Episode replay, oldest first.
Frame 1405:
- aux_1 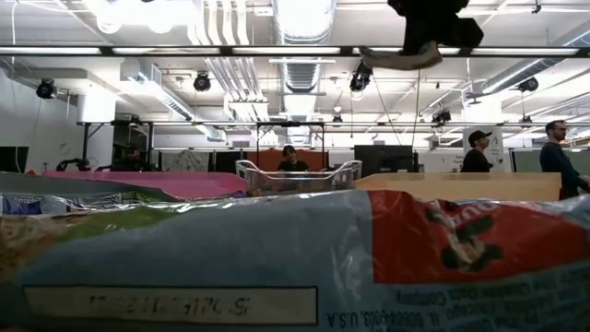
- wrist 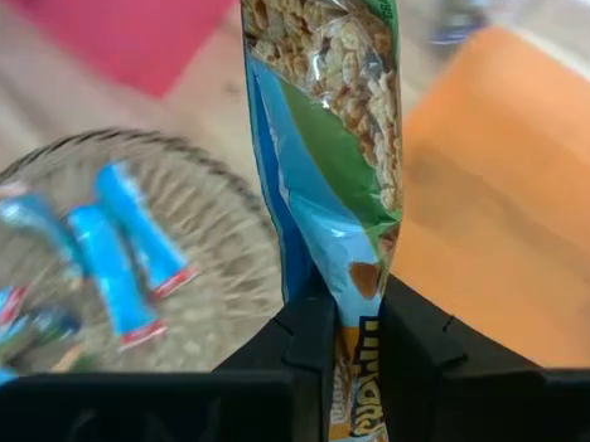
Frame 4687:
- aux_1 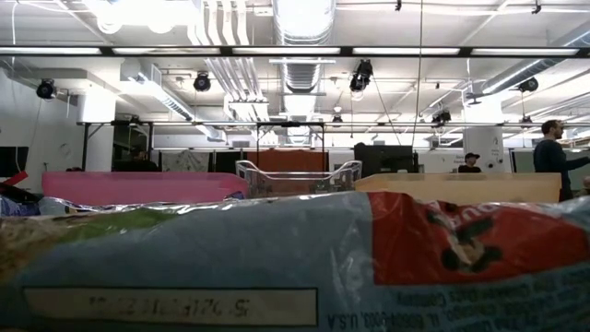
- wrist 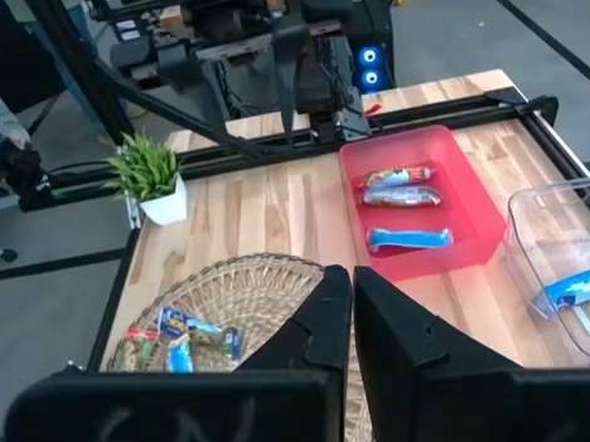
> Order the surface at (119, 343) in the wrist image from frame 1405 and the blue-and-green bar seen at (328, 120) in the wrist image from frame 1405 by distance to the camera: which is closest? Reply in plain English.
Measured from the camera, the closer of the surface at (119, 343) in the wrist image from frame 1405 and the blue-and-green bar seen at (328, 120) in the wrist image from frame 1405 is the blue-and-green bar seen at (328, 120) in the wrist image from frame 1405.
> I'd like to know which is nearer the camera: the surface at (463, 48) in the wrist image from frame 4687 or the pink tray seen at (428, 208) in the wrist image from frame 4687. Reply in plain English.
Of the pink tray seen at (428, 208) in the wrist image from frame 4687 and the surface at (463, 48) in the wrist image from frame 4687, the one nearer the lens is the pink tray seen at (428, 208) in the wrist image from frame 4687.
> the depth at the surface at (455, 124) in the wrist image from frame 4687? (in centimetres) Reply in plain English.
As far as I can tell, the surface at (455, 124) in the wrist image from frame 4687 is 76.1 centimeters from the camera.
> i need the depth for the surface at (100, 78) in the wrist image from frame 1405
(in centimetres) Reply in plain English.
The range from the camera to the surface at (100, 78) in the wrist image from frame 1405 is 39.9 centimeters.
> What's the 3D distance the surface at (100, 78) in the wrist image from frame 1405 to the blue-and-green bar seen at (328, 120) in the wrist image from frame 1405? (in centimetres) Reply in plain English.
The segment joining the surface at (100, 78) in the wrist image from frame 1405 and the blue-and-green bar seen at (328, 120) in the wrist image from frame 1405 has a length of 38.9 centimeters.
